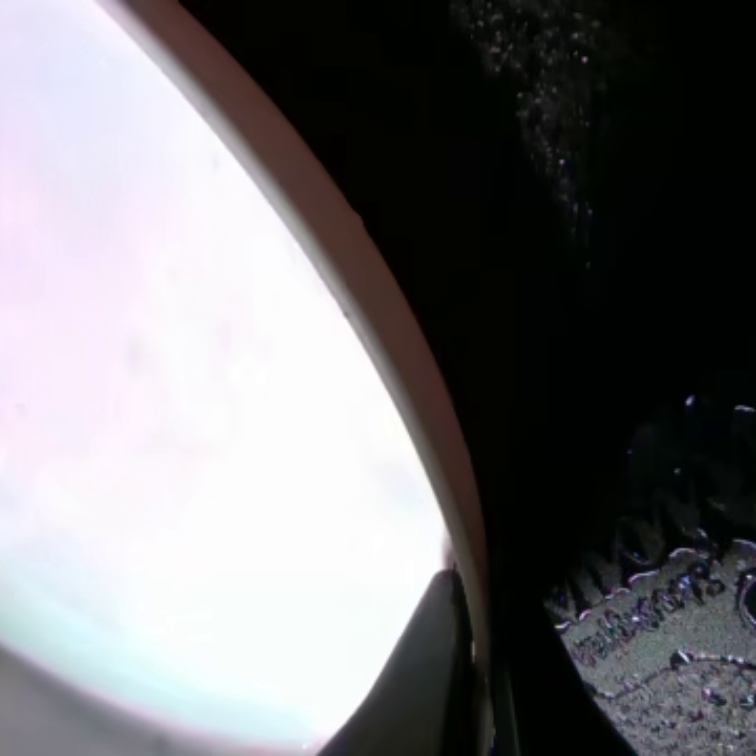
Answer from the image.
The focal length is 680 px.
Operator: The white plate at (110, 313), relative to the gripper: left side or right side?
Robot: left
Operator: In this camera frame, is the white plate above or below where the gripper is pointing, i.e. should it move up or down?
Robot: up
Operator: Determine if the end effector, advanced 50 millimetres along its pointing direction, would still be short of the white plate. Yes or no?
Robot: no
